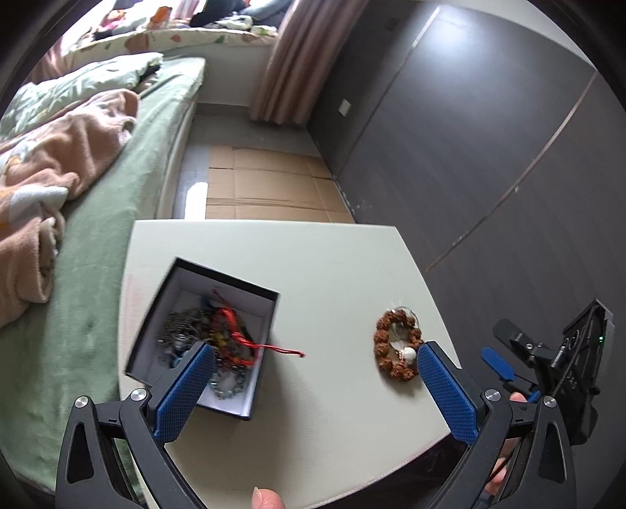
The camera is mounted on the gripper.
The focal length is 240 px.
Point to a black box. (228, 280)
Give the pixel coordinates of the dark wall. (469, 156)
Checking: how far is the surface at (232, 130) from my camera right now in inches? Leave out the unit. 49.6
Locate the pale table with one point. (313, 254)
